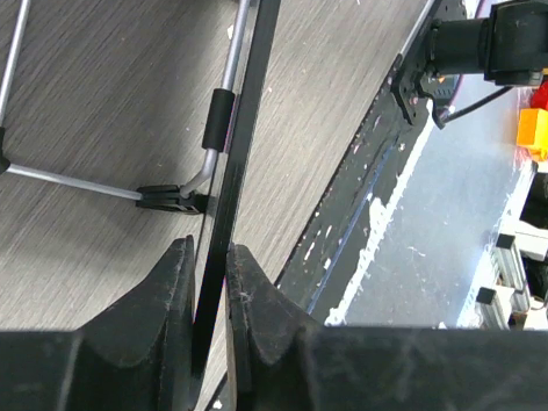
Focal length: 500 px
Operator: How much distance separates the camera from the point at [23, 129]?
Robot: Around 10.2 inches.
Operator: How much distance separates the camera from the point at [444, 311]?
Robot: Around 31.7 inches.
Operator: How much distance separates the camera from the point at [534, 322]?
Robot: Around 44.7 inches.
Operator: How much distance separates the camera from the point at [45, 272]?
Robot: Around 11.1 inches.
